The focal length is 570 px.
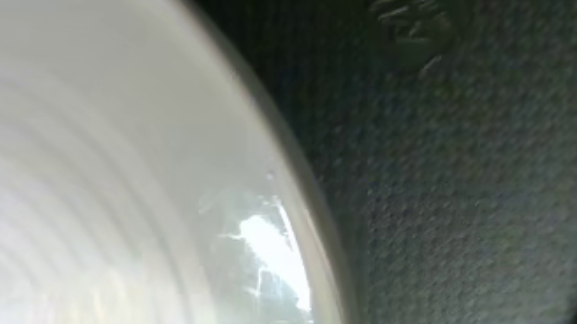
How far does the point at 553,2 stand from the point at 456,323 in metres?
0.101

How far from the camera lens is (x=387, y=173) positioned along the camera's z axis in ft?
0.535

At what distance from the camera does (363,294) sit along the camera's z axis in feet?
0.572

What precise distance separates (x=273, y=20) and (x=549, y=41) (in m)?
0.077

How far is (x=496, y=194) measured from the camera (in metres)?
0.164

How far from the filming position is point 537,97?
15.6 cm

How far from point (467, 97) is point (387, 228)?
45 mm

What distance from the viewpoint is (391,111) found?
6.23 inches

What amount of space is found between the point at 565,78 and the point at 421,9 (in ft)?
0.153

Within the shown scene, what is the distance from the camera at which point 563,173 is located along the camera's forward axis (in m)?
0.162

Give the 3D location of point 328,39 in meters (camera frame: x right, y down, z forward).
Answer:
(0.011, -0.033, 0.154)

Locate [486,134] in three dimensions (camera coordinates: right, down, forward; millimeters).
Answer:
(57, -8, 159)

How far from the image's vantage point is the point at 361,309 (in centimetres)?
17.5

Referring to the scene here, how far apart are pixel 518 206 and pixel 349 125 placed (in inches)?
2.26

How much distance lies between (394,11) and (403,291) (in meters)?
0.084

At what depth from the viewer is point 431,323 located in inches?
6.94

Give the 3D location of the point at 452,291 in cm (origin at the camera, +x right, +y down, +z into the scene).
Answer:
(5.1, 4.0, 17.3)

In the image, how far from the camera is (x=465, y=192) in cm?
16.4
